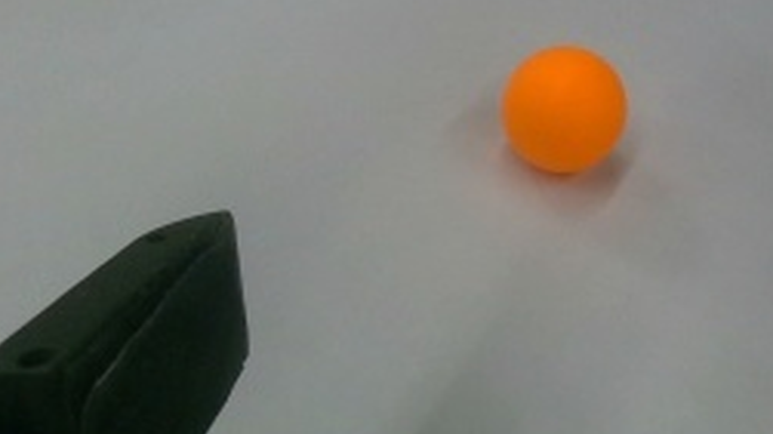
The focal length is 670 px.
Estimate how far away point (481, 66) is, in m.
0.261
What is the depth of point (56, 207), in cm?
19.7
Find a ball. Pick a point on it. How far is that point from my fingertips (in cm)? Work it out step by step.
Where the fingertips would meet: at (535, 235), depth ~ 11.2 cm
Ball: at (562, 106), depth ~ 19.9 cm
Ahead = object depth - fingertip depth = 19.9 - 11.2 = 8.7 cm
Right of the fingertips ~ 1.6 cm
Down from the fingertips ~ -3.3 cm
Distance = sqrt(ahead**2 + right**2 + down**2) = sqrt(8.7**2 + 1.6**2 + (-3.3)**2) = 9.4 cm
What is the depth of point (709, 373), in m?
0.178
